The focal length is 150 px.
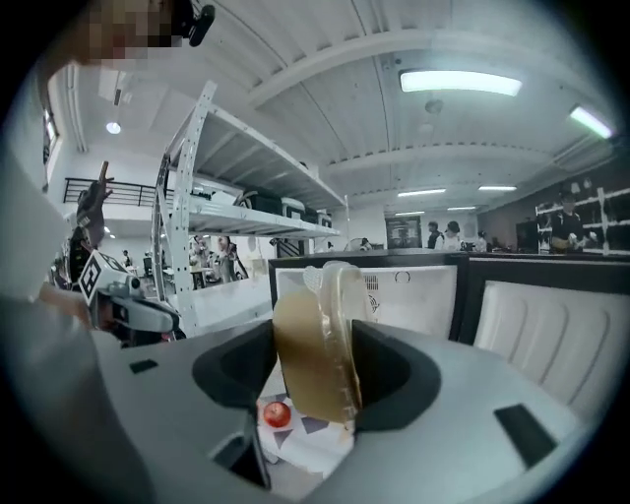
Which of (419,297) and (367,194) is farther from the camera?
(367,194)

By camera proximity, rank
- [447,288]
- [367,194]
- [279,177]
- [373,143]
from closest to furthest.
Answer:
[447,288]
[279,177]
[373,143]
[367,194]

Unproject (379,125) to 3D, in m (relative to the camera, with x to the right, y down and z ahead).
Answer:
(0.900, -1.735, 1.619)

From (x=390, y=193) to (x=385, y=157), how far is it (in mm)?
2032

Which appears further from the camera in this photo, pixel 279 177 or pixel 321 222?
pixel 321 222

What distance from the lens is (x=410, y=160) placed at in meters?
2.143

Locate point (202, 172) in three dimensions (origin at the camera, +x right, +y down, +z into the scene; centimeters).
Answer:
(-80.7, -55.2, 84.4)

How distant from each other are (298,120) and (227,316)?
7.246 feet

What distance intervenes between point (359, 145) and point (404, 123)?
785 mm

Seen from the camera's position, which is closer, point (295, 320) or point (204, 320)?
point (295, 320)

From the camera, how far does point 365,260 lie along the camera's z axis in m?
0.278

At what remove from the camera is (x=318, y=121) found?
5.232ft

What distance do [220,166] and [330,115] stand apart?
155.1 cm

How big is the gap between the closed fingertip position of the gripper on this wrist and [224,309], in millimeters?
616

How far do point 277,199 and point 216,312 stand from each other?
0.802 meters

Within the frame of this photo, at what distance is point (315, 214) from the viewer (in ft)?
5.193

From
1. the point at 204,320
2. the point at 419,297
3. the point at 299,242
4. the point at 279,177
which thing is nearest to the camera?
the point at 419,297

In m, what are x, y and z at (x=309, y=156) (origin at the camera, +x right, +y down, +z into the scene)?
(-0.092, -1.613, 2.307)

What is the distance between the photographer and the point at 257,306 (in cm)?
60.5

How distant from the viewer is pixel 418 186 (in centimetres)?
349.4

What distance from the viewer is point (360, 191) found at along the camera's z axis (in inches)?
163.30

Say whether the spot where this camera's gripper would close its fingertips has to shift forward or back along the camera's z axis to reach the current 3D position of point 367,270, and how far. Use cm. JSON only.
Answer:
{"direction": "forward", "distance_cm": 16.6}

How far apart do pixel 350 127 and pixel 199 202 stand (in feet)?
7.245

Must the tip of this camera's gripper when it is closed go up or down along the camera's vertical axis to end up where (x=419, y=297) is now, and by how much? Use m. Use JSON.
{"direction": "down", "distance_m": 0.087}

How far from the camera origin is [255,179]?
3.603 ft

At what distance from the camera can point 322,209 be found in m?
2.203

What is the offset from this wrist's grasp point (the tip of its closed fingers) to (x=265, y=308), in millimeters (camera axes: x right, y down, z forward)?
(-222, 218, 533)
